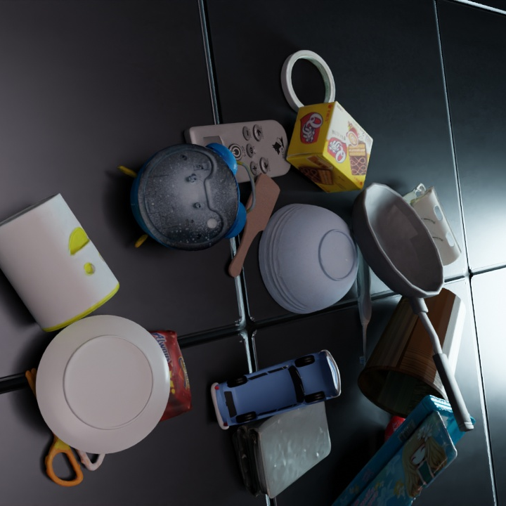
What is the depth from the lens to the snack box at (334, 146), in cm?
87.9
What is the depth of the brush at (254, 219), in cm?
81.3
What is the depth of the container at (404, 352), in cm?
94.9
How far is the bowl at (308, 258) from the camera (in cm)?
85.4
